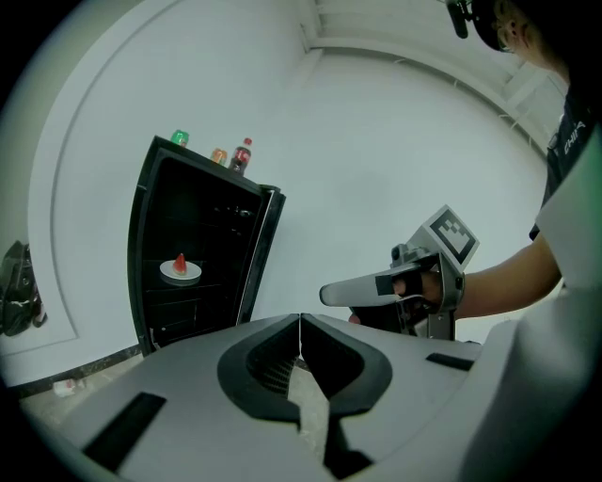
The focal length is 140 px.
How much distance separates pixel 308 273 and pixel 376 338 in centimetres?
80.1

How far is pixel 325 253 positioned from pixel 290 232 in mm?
256

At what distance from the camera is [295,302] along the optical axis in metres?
0.876

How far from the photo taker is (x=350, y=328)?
0.243ft

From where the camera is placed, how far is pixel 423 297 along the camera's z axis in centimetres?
12.4

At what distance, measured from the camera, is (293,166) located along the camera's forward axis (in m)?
0.863

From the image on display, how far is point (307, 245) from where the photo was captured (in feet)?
2.783

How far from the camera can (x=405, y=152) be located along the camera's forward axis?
2.243ft

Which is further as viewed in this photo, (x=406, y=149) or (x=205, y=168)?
(x=406, y=149)

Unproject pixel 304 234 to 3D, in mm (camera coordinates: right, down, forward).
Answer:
(18, -37, 852)

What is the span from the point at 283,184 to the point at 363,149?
0.557m

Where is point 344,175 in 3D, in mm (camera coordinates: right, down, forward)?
(259, -391, 783)

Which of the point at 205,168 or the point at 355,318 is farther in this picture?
the point at 205,168

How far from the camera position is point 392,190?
715 millimetres

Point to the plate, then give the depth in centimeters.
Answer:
[193,274], 45.6 centimeters

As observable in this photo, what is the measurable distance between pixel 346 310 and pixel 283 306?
41.0 cm

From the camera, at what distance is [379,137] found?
0.722 m

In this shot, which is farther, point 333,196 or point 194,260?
point 333,196
